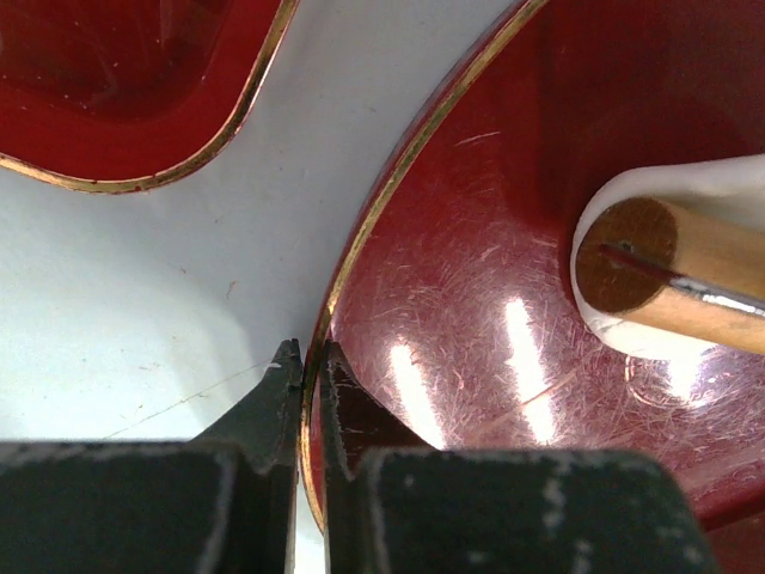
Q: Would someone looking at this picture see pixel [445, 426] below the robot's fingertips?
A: Yes.
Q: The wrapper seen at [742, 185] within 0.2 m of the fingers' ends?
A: Yes.
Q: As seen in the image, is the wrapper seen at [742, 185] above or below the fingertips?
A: Above.
